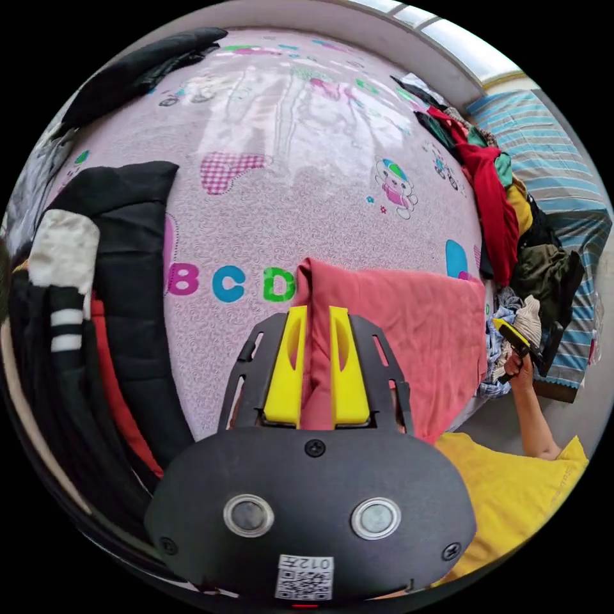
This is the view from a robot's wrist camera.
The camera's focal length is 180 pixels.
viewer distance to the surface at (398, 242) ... 11.7in
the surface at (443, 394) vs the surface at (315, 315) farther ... The surface at (443, 394)
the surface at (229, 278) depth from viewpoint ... 8.1in
